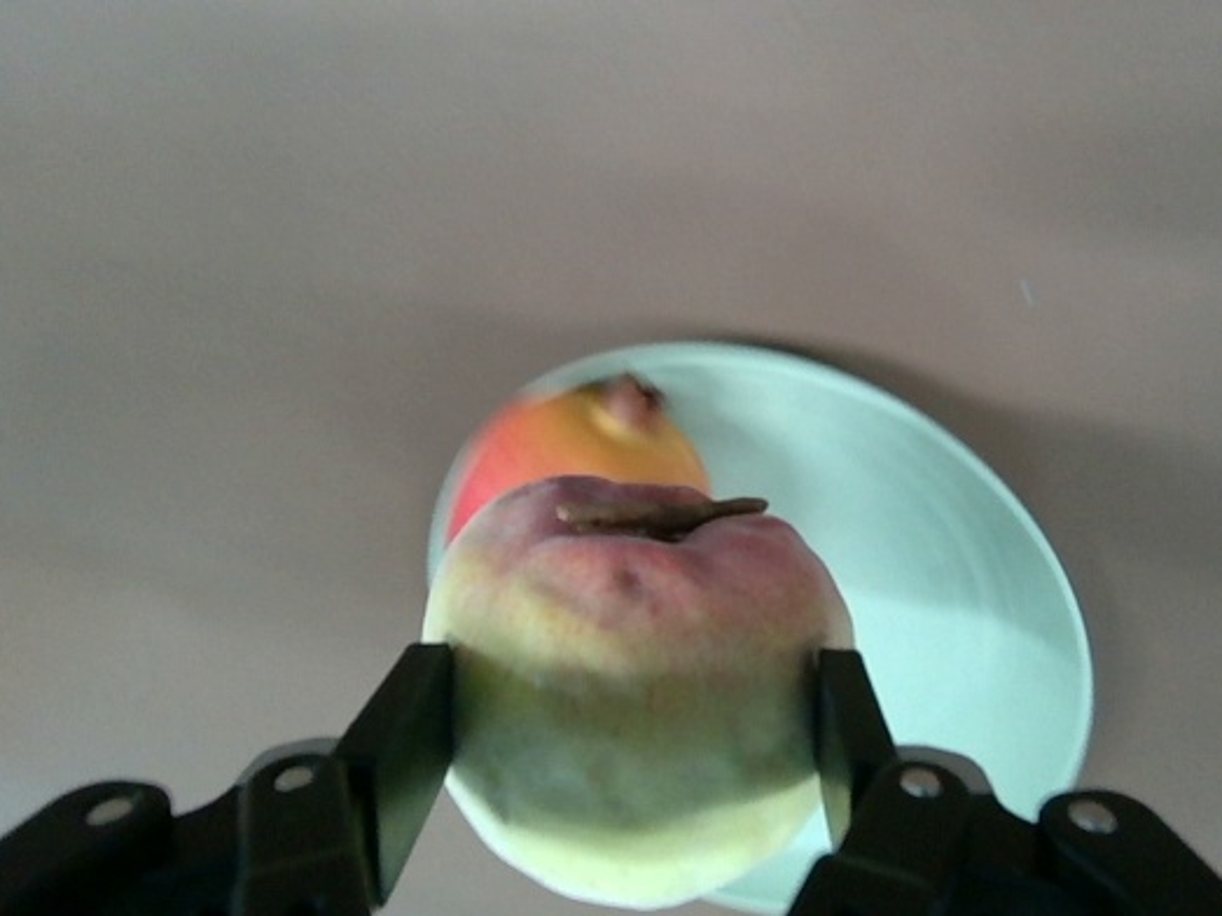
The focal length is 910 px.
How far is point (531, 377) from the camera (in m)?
0.312
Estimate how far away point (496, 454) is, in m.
0.265
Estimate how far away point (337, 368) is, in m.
0.336
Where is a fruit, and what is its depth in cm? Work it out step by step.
Location: (634, 625)
Edge pixels: (457, 660), (808, 726)
Size in pixels = sqrt((808 - 457)^2 + (726 - 660)^2) = 357 px
True size ≈ 5.8 cm
Distance from the camera = focal length * true size / size in pixels = 910 * 5.8 / 357 = 14.8 cm
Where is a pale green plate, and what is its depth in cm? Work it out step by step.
Location: (970, 641)
Edge pixels: (668, 344), (1087, 742)
Size in pixels = sqrt((1087 - 668)^2 + (742 - 344)^2) = 578 px
True size ≈ 17.9 cm
Distance from the camera = focal length * true size / size in pixels = 910 * 17.9 / 578 = 28.2 cm
